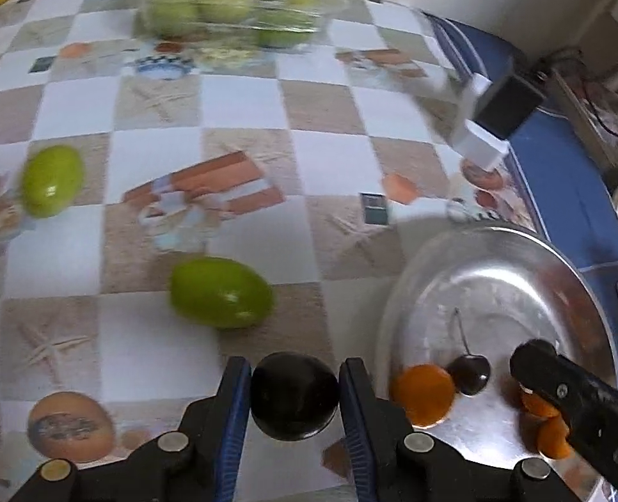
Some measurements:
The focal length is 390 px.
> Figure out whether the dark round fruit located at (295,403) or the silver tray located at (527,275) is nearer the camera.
The dark round fruit
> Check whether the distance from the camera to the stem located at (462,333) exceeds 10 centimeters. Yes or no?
Yes
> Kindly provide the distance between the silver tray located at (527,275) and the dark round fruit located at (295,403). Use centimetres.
Roughly 25 centimeters
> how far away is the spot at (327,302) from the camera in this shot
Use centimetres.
Roughly 24 centimeters
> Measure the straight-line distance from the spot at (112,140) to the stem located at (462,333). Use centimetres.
Roughly 28 centimeters
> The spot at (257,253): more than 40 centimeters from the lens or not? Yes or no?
No
